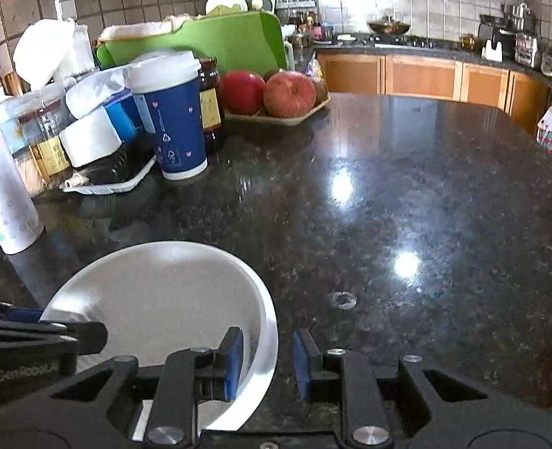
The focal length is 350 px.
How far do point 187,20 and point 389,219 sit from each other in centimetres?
59.6

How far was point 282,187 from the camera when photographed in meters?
0.392

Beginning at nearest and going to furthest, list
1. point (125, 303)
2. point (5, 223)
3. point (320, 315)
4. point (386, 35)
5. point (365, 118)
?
point (125, 303)
point (320, 315)
point (5, 223)
point (365, 118)
point (386, 35)

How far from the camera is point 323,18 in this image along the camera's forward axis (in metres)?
2.735

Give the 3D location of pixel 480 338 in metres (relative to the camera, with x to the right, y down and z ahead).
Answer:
(0.146, 0.078, 0.206)

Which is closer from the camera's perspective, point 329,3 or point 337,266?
point 337,266

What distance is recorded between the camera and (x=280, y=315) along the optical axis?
0.247 m

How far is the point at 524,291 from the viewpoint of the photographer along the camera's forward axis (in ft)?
0.760

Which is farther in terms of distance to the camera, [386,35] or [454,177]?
[386,35]

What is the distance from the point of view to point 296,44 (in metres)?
2.370

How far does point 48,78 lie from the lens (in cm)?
42.1

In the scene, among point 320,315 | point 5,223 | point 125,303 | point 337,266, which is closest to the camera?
point 125,303

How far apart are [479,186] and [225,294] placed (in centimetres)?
33.9

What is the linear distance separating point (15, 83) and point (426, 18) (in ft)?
10.469

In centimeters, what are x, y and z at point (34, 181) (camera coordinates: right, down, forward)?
(-38.2, -7.6, 45.2)

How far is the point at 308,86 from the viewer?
0.518 m

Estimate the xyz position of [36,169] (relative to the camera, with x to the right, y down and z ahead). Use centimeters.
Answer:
(-37.2, -9.3, 44.3)

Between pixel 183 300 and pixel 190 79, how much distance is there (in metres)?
0.282

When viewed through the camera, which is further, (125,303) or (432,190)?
(432,190)

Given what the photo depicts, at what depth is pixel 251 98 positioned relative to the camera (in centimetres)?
54.8

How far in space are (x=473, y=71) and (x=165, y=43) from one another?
2.472 m

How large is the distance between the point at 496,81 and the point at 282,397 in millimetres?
2915

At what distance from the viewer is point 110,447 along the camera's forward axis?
4.6 centimetres
